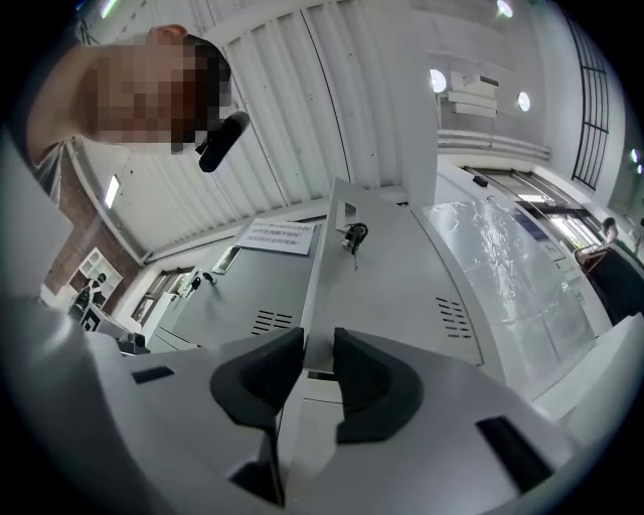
<question>Which is the far one, pixel (336, 138) or pixel (290, 170)?
A) pixel (290, 170)
B) pixel (336, 138)</question>
<answer>A</answer>
<question>Let me know the depth of pixel (378, 351).
A) 48 millimeters
B) 68 millimeters</question>
<answer>B</answer>
<question>What's the distance between pixel (413, 154) and pixel (363, 337)?
A) 6734 millimeters
B) 1518 millimeters
C) 3197 millimeters</question>
<answer>B</answer>
<question>What's the depth of pixel (413, 154) in this frame?
A) 1046 millimeters
B) 599 millimeters</question>
<answer>A</answer>
<question>Where along the depth axis is pixel (419, 355), counting from the camera?
A) 19 millimeters
B) 60 millimeters
C) 34 millimeters</question>
<answer>B</answer>
<question>Which is farther out, pixel (363, 337) or pixel (295, 196)?
A) pixel (295, 196)
B) pixel (363, 337)</question>
<answer>A</answer>
